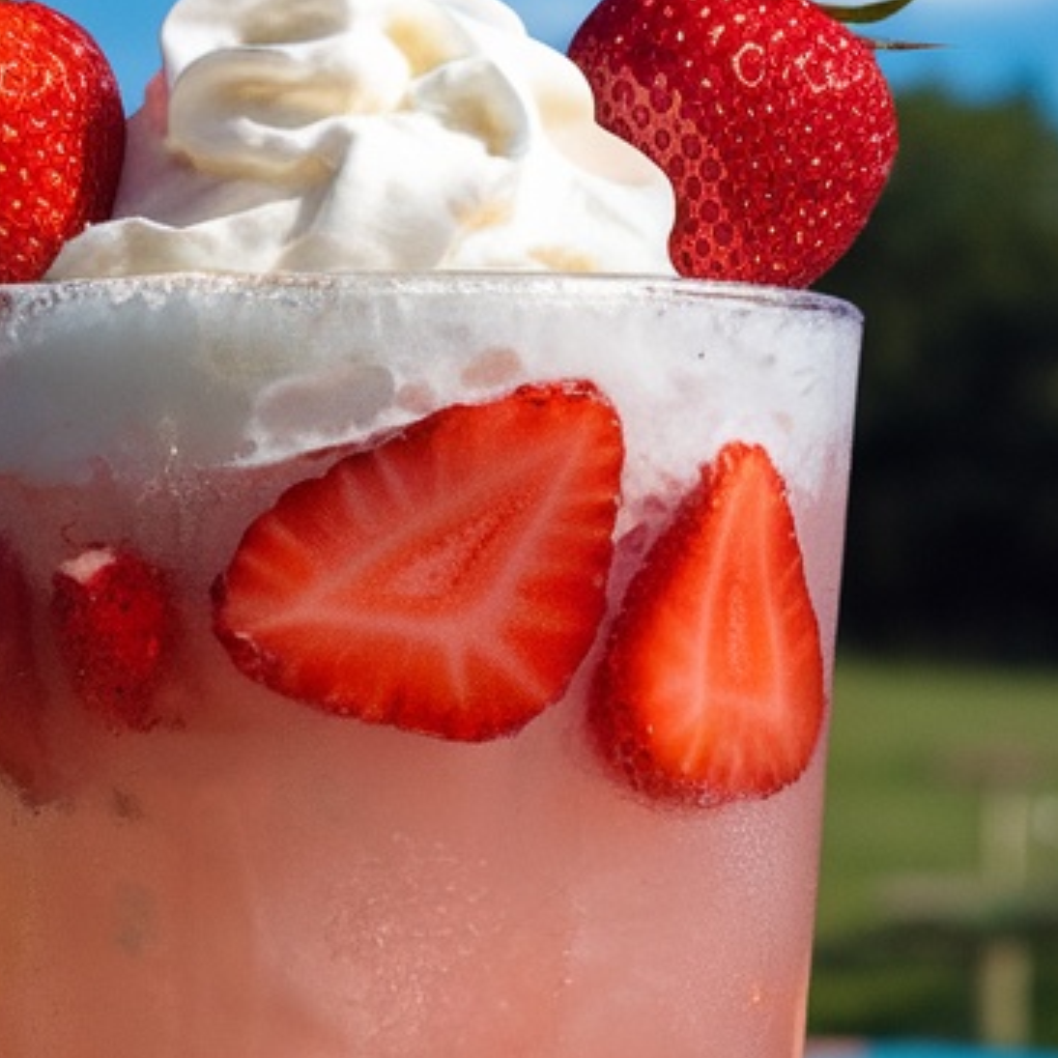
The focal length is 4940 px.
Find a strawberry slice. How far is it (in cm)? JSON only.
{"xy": [439, 566], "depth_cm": 45.6}
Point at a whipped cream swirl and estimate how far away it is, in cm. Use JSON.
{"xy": [369, 137], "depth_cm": 47.4}
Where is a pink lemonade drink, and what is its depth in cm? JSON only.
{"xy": [386, 1018], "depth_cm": 46.1}
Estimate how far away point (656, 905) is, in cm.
47.0
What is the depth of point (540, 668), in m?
0.461
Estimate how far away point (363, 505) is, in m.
0.456
